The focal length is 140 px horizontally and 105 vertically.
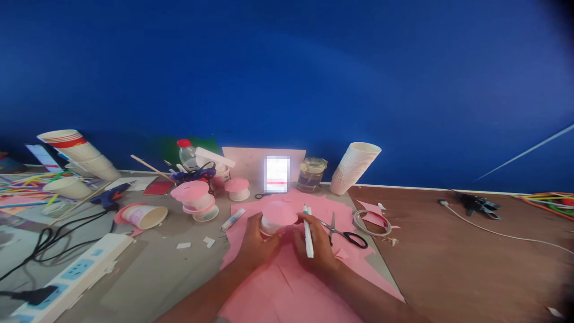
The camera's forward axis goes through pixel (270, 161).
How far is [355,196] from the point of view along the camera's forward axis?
1.562 feet

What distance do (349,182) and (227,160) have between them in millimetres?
387

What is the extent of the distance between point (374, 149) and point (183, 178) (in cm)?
49.1

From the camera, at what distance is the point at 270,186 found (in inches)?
19.34

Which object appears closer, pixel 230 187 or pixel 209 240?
pixel 209 240

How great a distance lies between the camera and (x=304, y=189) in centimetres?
48.6

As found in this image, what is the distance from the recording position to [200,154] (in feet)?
1.347

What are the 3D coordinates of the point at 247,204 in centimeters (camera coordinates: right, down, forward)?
(-7.2, 17.6, 44.3)

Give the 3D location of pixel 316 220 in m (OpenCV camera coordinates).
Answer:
(0.090, 0.157, 0.285)

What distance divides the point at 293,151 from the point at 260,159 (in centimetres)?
11.3

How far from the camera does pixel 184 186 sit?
1.068ft

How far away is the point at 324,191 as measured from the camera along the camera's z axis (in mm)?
498

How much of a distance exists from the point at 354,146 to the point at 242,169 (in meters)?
0.360

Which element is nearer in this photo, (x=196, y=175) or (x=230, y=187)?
(x=196, y=175)

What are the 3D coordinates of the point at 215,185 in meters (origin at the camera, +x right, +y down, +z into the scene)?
(-0.197, 0.113, 0.512)

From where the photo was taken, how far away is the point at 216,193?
0.481 m

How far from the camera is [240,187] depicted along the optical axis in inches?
17.01

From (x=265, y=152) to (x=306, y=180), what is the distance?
17.2 centimetres

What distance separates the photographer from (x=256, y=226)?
0.308 metres

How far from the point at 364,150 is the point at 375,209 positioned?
258 millimetres
